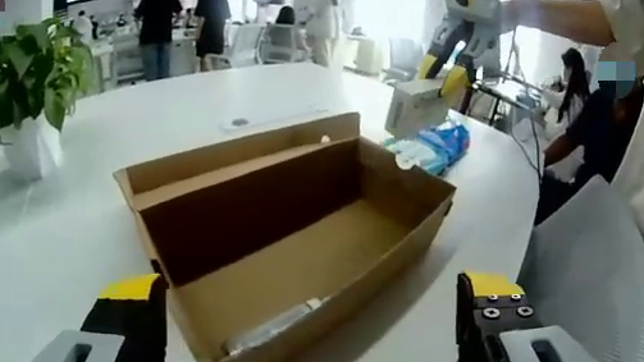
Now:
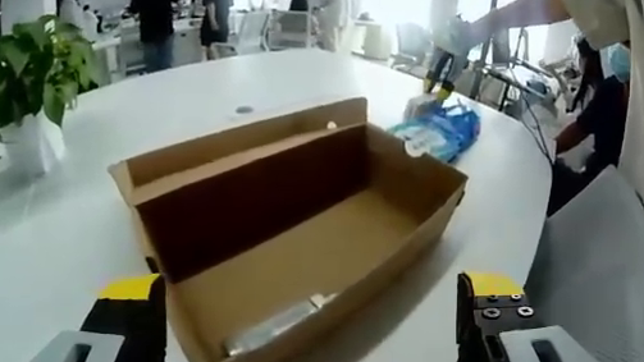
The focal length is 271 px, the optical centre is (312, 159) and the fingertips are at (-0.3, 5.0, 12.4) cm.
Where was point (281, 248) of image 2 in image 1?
[278, 255]
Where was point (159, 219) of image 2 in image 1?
[161, 225]
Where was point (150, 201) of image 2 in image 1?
[153, 207]
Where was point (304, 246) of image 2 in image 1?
[300, 253]
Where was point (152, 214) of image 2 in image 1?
[155, 219]
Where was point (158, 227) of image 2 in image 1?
[160, 232]
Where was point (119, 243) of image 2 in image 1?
[122, 247]
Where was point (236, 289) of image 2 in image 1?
[236, 293]
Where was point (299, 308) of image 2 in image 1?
[296, 311]
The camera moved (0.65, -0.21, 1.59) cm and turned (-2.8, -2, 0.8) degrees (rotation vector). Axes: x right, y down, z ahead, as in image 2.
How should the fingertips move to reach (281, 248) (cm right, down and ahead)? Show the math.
Match in image 1: (278, 255)
Lens distortion: small
Corrected for the turn = (278, 255) rotated by (2.8, 2, -0.8) degrees = (289, 240)
Disparity in x = 289 − 281 = 8 px, too small to triangulate
Depth by eye ≈ 27.5 cm
Right of the camera ≈ -3.3 cm
Down from the camera ≈ 9.5 cm
From the fingertips = (right, down, depth) − fingertips = (-3.3, 9.5, 27.5) − (-0.3, 5.0, 12.4) = (-3.0, 4.5, 15.1) cm
Between the fingers? no
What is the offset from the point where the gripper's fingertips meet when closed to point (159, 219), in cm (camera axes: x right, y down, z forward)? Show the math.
Match in image 1: (161, 225)
Lens distortion: too large to triangulate
Depth by eye ≈ 20.9 cm
Right of the camera ≈ -13.6 cm
Down from the camera ≈ 5.4 cm
From the fingertips = (right, down, depth) − fingertips = (-13.6, 5.4, 20.9) − (-0.3, 5.0, 12.4) = (-13.3, 0.4, 8.5) cm
Between the fingers? no
